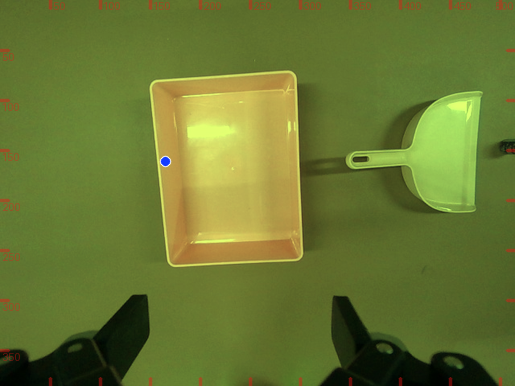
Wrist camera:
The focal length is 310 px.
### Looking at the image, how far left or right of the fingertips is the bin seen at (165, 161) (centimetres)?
15.9 left

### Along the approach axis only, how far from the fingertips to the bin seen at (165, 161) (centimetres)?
40.0

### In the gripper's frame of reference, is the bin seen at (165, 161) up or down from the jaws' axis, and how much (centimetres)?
9.0 up

